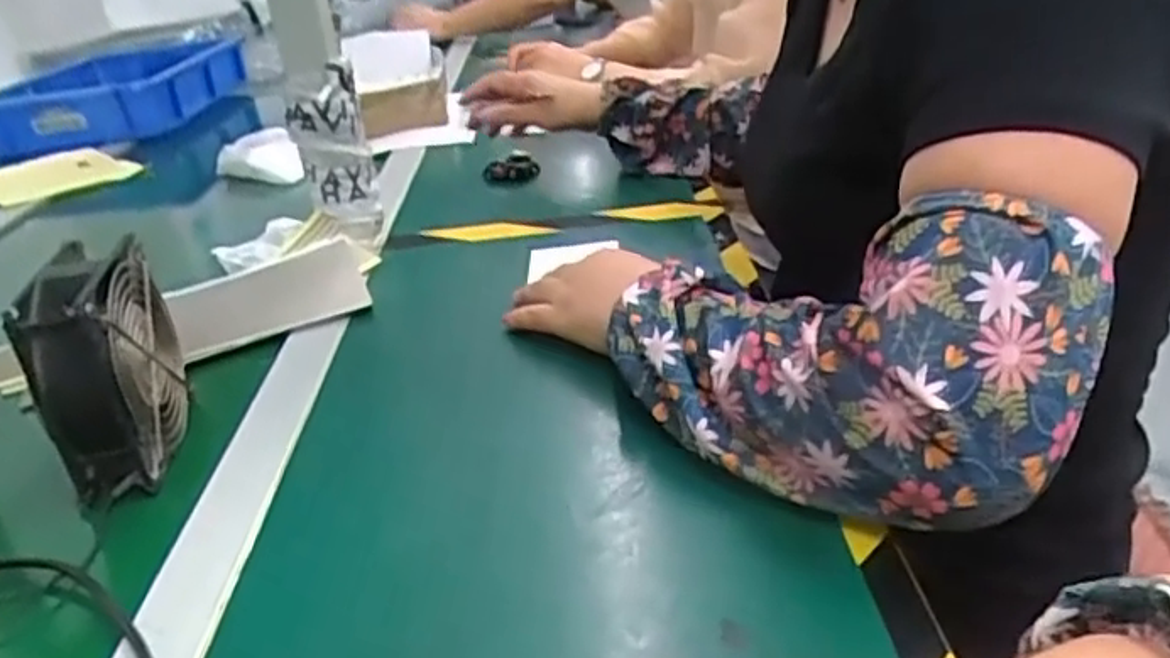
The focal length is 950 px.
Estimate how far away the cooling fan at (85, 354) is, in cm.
55.0
